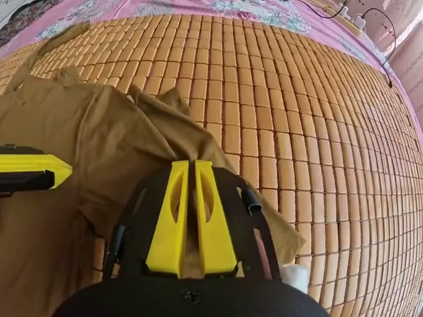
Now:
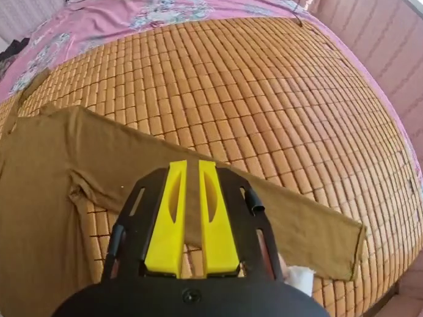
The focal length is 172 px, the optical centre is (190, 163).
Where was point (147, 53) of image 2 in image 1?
[233, 47]
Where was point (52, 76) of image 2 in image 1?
[90, 32]
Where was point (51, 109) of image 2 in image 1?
[71, 78]
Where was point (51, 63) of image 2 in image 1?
[95, 17]
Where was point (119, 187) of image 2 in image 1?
hidden
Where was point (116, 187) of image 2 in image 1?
hidden
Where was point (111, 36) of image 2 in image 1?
[183, 9]
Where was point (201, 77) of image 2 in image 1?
[304, 116]
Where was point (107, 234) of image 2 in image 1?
hidden
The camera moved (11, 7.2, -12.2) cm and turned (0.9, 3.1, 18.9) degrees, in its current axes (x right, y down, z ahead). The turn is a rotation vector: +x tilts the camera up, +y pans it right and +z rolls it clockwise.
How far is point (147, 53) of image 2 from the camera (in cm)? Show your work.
Match in image 1: (233, 47)
Lens distortion: too large to triangulate
Depth by eye ≈ 41.1 cm
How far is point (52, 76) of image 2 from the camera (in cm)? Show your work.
Match in image 1: (90, 32)
Lens distortion: too large to triangulate
Depth by eye ≈ 43.2 cm
